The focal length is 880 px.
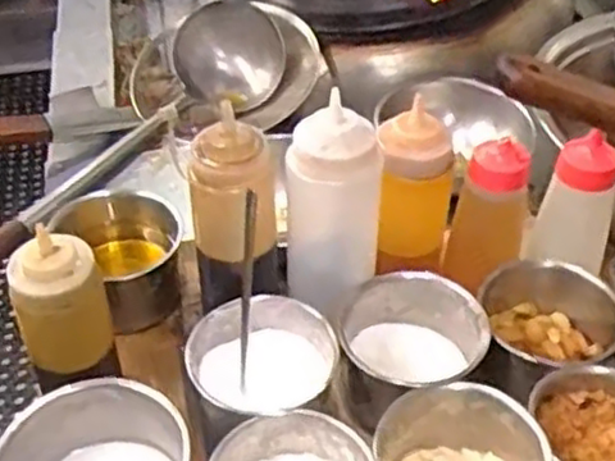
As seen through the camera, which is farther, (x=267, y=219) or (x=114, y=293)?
(x=114, y=293)

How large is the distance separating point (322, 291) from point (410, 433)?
0.564 ft

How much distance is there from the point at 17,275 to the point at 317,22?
579 millimetres

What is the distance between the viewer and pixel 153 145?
1.02m

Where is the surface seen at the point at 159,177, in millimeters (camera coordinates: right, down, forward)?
(-169, -61, 998)

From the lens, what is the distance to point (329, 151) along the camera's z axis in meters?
0.67

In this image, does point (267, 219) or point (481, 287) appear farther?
point (481, 287)

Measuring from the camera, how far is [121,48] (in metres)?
1.23

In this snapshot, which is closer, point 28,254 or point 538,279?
point 28,254

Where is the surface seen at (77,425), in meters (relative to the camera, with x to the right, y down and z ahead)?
(-0.178, 0.152, 0.675)

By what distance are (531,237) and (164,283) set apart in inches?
13.07

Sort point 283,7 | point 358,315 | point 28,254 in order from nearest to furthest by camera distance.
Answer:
1. point 28,254
2. point 358,315
3. point 283,7

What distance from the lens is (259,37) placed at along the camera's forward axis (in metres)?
1.11

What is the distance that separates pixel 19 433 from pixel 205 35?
0.61 meters

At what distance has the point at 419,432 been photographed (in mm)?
692

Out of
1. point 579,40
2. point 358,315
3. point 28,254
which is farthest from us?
point 579,40

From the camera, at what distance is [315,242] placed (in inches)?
30.52

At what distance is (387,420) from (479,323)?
127 mm

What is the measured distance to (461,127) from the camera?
3.169 feet

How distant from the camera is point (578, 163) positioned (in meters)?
0.73

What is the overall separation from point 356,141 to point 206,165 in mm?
118

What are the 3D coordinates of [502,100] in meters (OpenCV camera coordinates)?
(0.212, -0.141, 0.958)

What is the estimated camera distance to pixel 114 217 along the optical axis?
0.85 m
